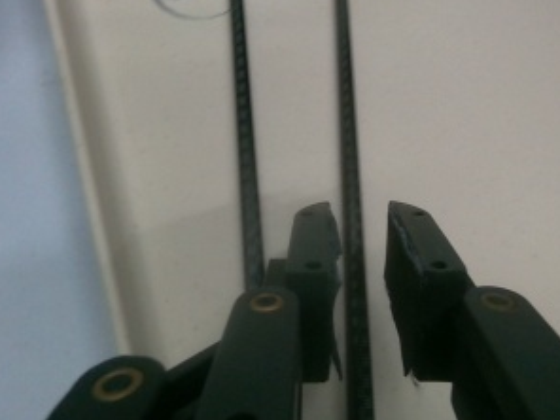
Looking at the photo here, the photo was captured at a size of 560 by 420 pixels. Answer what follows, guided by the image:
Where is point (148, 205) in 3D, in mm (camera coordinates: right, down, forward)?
(-35, -1, 114)

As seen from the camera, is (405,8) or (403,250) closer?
(403,250)

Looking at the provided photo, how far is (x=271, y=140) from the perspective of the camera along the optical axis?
129mm

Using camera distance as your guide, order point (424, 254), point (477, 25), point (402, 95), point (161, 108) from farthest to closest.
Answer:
point (477, 25), point (402, 95), point (161, 108), point (424, 254)

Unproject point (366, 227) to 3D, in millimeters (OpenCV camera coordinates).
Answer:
(24, 5, 114)

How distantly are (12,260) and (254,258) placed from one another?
0.192 feet

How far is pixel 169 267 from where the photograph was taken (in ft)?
0.36

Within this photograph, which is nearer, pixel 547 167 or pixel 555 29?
pixel 547 167

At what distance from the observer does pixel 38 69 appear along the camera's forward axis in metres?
0.12

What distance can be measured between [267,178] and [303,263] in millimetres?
56

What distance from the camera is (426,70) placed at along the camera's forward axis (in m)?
0.15

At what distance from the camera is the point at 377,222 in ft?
0.38

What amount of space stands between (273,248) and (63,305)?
0.175ft

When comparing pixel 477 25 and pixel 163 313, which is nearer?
pixel 163 313

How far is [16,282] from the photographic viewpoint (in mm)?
103

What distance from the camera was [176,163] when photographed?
120 mm

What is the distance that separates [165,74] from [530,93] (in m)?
0.14

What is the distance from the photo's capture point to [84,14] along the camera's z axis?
0.13 metres

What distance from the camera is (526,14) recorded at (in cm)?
18.0

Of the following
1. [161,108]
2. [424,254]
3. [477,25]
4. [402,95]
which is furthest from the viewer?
[477,25]

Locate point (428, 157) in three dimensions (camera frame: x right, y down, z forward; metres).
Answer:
(0.052, -0.018, 0.139)

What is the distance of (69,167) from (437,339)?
4.02 inches

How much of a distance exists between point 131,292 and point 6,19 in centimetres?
9.0
